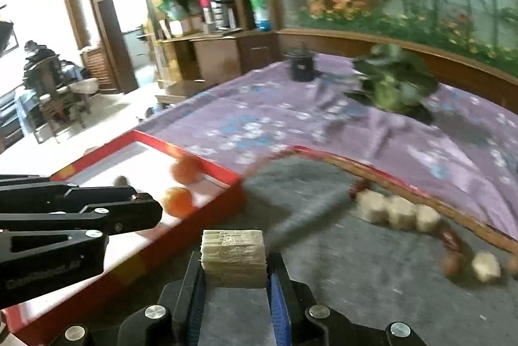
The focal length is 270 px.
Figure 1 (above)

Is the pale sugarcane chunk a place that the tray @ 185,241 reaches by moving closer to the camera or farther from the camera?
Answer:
Closer
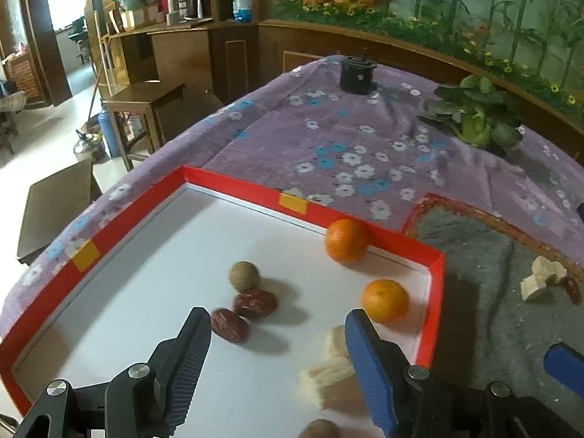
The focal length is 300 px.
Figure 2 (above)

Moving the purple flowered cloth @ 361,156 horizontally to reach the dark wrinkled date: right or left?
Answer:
Left
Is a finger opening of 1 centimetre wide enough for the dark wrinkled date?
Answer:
No
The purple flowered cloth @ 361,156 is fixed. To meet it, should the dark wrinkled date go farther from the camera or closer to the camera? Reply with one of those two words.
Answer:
Farther
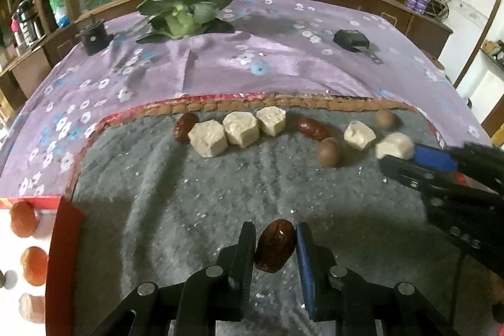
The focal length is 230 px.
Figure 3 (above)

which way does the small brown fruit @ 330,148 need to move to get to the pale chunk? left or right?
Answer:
Left
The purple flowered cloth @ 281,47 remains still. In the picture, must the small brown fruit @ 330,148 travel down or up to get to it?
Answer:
Up
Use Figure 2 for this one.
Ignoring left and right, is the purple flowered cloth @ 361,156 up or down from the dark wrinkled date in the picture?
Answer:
Up
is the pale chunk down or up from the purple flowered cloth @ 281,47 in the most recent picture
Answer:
Down
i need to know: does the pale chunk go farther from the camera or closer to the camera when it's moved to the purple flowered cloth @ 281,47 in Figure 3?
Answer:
Farther
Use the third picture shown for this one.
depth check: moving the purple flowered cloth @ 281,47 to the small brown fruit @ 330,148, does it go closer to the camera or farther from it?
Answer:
Closer
